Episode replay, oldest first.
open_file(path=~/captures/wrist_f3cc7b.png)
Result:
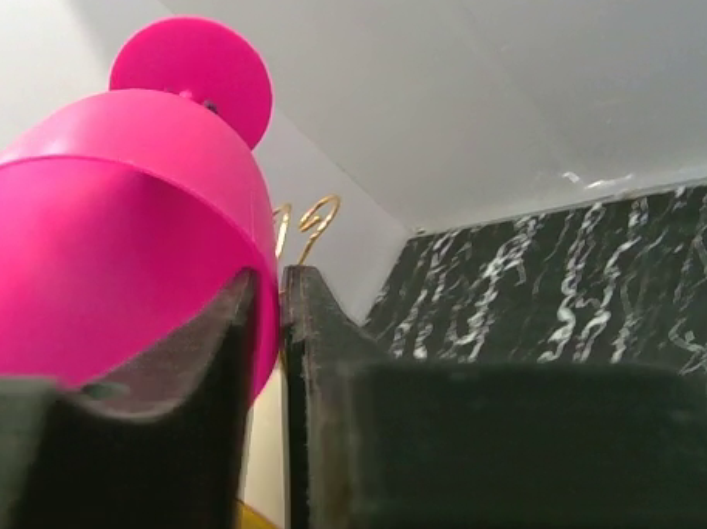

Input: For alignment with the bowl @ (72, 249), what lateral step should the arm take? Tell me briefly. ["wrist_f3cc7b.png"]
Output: Maybe 2.3 inches to the left.
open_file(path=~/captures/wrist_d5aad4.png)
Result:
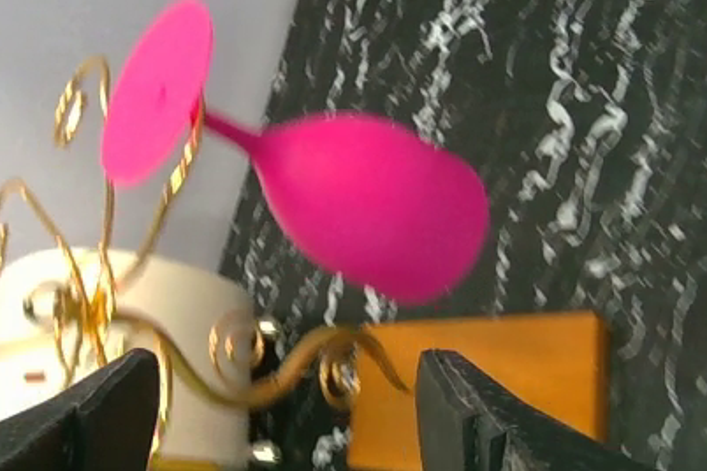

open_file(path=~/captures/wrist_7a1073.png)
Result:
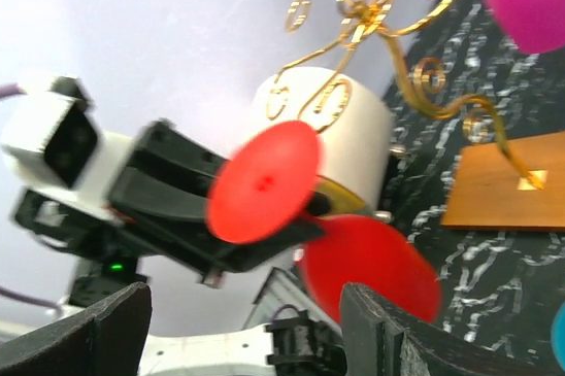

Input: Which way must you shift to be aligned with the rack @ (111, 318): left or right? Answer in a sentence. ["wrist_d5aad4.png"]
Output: It's left for the rack @ (111, 318).
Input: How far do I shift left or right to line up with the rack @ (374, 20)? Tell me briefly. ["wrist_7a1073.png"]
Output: Just about 4.0 inches to the right.
